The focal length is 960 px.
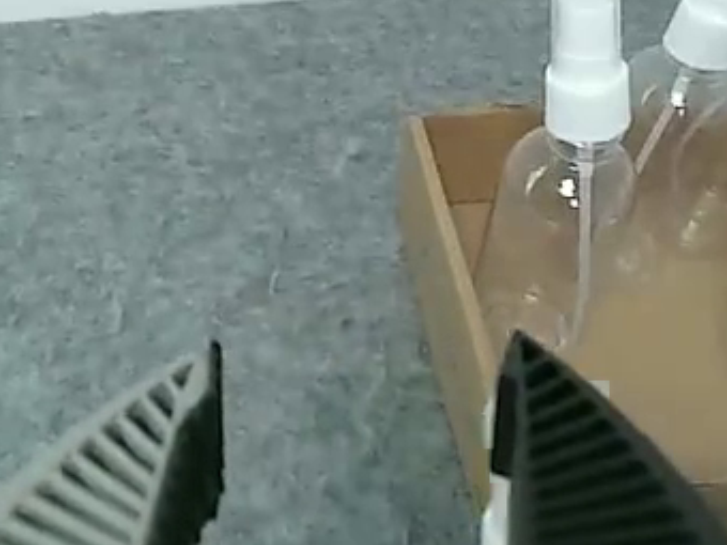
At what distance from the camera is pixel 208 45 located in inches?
15.50

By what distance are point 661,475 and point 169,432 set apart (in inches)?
2.08

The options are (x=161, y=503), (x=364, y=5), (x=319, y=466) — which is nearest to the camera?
(x=161, y=503)

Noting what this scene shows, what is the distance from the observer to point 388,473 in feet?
0.965

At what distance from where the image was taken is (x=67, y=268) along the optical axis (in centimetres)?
33.3

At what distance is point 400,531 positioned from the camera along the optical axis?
285 millimetres

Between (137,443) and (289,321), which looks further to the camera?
(289,321)

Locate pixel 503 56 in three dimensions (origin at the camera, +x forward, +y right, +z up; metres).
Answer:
(0.397, 0.058, 0.089)

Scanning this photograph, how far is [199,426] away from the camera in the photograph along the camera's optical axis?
0.114m

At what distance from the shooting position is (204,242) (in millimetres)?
339

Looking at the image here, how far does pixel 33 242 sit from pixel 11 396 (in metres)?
0.060

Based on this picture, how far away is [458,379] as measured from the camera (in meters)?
0.286

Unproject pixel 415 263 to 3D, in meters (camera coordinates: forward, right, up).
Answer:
(0.323, 0.017, 0.003)

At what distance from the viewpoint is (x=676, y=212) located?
35.4cm

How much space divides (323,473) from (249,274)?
76mm

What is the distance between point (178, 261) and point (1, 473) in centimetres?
8.9

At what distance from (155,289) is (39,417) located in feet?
0.186

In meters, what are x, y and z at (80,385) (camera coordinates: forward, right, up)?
(0.308, -0.090, -0.036)

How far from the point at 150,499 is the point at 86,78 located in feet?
1.039

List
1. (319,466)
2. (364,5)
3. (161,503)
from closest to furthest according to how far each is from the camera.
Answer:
(161,503)
(319,466)
(364,5)

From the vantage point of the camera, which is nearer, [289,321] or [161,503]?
[161,503]

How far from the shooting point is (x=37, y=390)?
1.007ft

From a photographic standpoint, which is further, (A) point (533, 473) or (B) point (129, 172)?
(B) point (129, 172)
